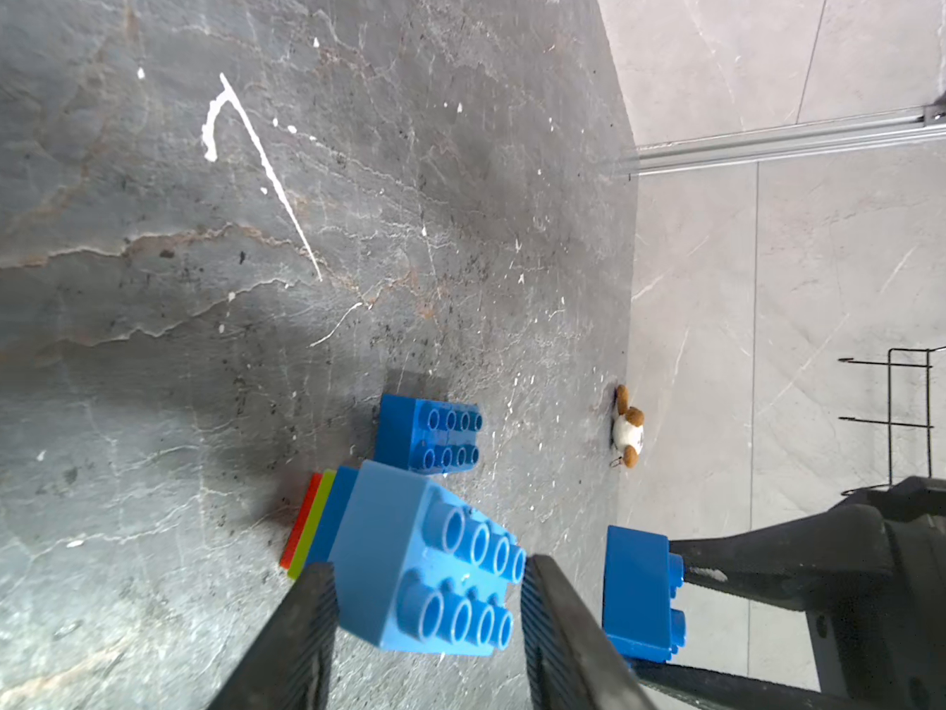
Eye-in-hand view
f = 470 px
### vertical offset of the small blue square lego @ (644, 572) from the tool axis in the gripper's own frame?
down: 6.1 centimetres

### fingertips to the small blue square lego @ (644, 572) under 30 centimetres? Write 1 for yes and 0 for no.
1

